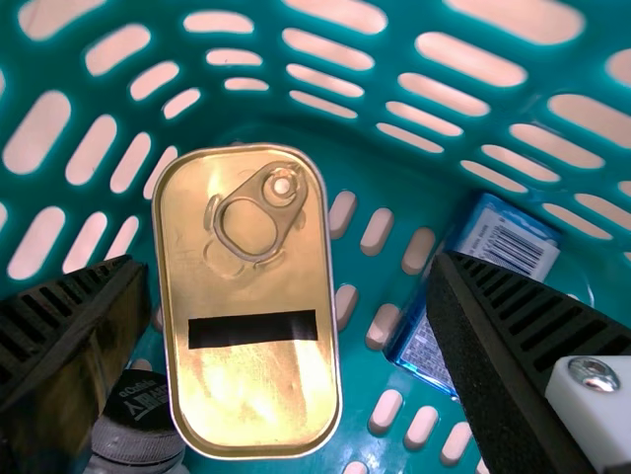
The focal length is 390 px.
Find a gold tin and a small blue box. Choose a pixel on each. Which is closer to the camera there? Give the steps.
Gold tin: at (242, 227), depth: about 12.5 cm
Small blue box: at (498, 234), depth: about 14.8 cm
Compare the depths: 12.5 < 14.8
Closer: gold tin
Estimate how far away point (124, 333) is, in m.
0.099
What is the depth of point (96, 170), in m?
0.117
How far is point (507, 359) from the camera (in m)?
0.075
